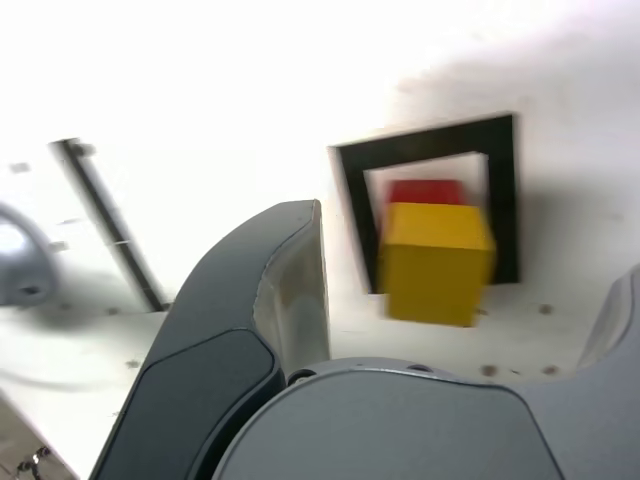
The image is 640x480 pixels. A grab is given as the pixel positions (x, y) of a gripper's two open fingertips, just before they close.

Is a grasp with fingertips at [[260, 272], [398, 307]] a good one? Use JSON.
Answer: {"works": false, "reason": "slips"}

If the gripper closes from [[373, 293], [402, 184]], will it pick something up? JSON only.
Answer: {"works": true}

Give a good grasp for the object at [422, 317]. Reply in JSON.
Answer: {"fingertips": [[364, 245], [498, 254]]}

